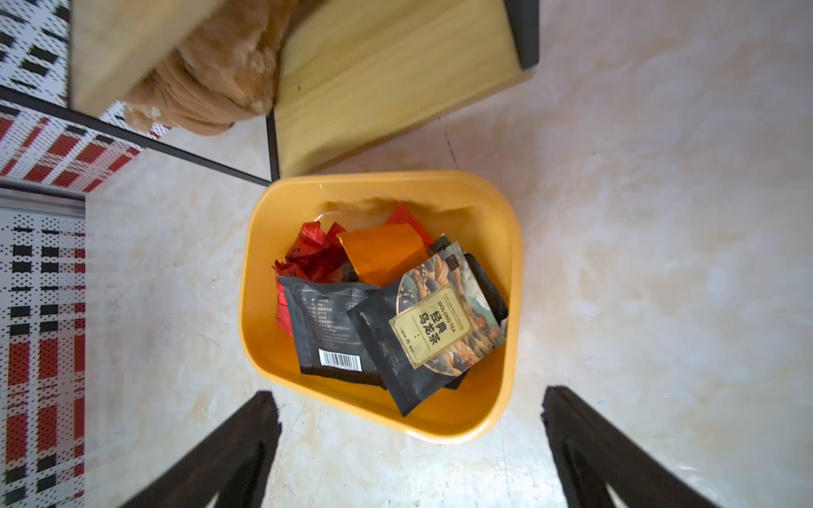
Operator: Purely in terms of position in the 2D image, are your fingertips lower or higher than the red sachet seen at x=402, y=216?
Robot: Lower.
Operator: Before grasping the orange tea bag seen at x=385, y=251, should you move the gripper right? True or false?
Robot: False.
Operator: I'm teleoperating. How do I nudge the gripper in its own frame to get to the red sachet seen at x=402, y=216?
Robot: Left 0.3 in / up 0.2 in / forward 6.5 in.
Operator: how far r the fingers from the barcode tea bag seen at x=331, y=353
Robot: Approx. 5.9 in.
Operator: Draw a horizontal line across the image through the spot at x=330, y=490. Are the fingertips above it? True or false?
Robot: True.
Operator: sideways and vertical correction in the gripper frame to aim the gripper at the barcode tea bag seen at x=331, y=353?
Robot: Left 2.5 in / down 3.3 in.
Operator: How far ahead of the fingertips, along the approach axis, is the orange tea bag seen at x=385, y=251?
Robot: Approx. 5.2 in.
